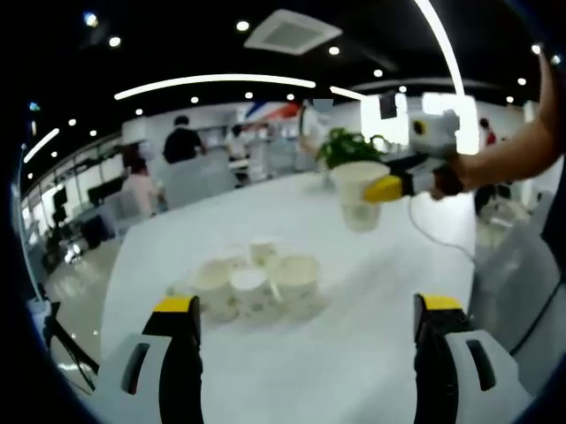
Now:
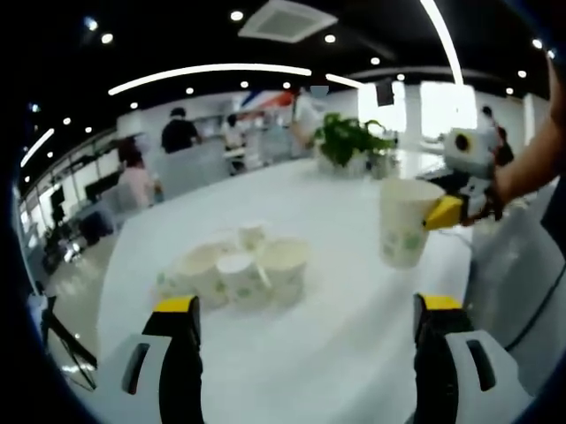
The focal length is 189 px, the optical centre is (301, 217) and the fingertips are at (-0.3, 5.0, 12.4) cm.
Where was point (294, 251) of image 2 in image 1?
[306, 268]
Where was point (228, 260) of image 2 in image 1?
[241, 276]
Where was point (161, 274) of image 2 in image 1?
[171, 286]
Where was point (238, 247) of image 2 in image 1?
[249, 263]
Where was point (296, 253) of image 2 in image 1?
[308, 270]
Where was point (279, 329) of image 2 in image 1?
[290, 341]
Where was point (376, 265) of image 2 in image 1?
[386, 282]
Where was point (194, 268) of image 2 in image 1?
[206, 284]
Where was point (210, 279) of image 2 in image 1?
[222, 294]
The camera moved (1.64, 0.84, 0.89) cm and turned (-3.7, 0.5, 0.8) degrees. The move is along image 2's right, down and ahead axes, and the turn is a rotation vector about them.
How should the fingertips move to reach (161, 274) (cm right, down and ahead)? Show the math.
In image 1: (171, 286)
Lens distortion: too large to triangulate
Depth ≈ 24.6 cm
Right of the camera ≈ -23.9 cm
Down from the camera ≈ 9.8 cm
Offset = (right, down, depth) − fingertips = (-23.9, 9.8, 24.6) − (-0.3, 5.0, 12.4) = (-23.6, 4.8, 12.2) cm
Between the fingers? no
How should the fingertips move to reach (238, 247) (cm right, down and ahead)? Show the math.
In image 1: (249, 263)
Lens distortion: too large to triangulate
Depth ≈ 31.7 cm
Right of the camera ≈ -11.1 cm
Down from the camera ≈ 5.4 cm
Offset = (right, down, depth) − fingertips = (-11.1, 5.4, 31.7) − (-0.3, 5.0, 12.4) = (-10.8, 0.4, 19.3) cm
Between the fingers? no
